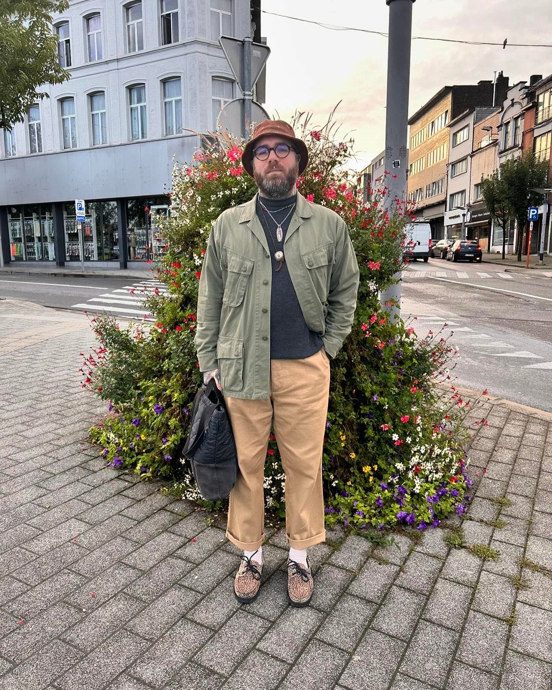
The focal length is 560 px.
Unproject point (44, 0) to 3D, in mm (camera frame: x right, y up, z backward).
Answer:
(-5536, 8252, -13305)

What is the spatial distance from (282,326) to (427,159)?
76008mm

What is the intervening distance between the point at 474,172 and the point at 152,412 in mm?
55983

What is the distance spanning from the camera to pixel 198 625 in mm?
2525

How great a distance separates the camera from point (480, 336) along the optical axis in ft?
33.7

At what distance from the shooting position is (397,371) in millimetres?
3807

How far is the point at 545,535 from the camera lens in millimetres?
3271

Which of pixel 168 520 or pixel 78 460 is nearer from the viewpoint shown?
pixel 168 520

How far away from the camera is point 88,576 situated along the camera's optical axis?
2893mm

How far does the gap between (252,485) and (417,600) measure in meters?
0.97

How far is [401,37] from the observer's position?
4797mm

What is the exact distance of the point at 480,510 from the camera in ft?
11.7

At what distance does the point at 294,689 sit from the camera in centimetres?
216

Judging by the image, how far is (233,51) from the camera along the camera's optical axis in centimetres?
646

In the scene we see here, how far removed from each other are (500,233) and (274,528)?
47.4 metres

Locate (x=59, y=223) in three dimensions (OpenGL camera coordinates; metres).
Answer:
(-11.23, 6.31, -28.78)

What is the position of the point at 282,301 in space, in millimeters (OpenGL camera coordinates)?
(32, 200, -2572)

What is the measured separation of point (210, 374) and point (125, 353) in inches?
78.3

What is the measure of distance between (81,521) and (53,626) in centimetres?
96

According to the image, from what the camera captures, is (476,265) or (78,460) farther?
(476,265)

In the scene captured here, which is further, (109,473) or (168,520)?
(109,473)

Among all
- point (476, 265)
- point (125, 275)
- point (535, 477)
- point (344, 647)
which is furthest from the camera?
point (476, 265)

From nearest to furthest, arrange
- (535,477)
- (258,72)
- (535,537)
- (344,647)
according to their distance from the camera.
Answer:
(344,647)
(535,537)
(535,477)
(258,72)
